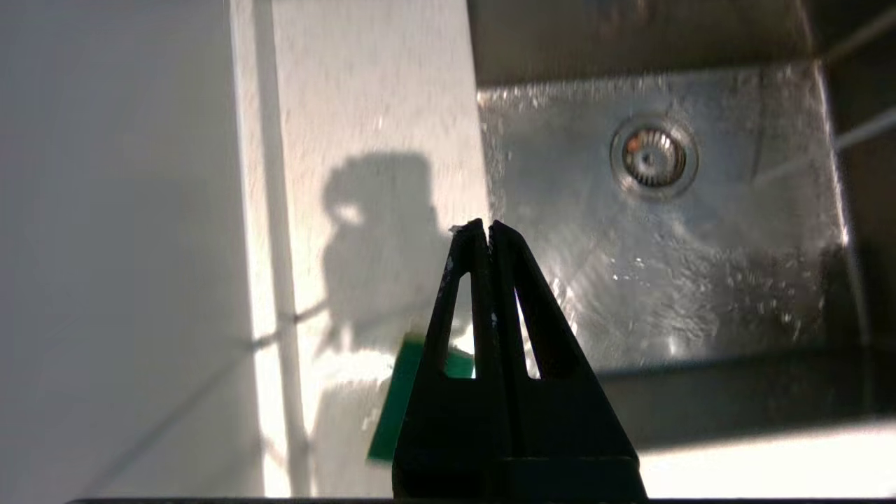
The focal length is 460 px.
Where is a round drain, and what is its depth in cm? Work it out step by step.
Position in the image: (652, 151)
Edge pixels: (611, 157), (696, 157)
Size in the image = 696 - 611 = 85 px
Real size ≈ 11.9 cm
Distance = focal length · real size / size in the image = 460 · 11.9 / 85 = 64.4 cm
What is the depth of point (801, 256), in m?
0.592
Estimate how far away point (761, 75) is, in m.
0.611
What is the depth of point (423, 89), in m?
0.361
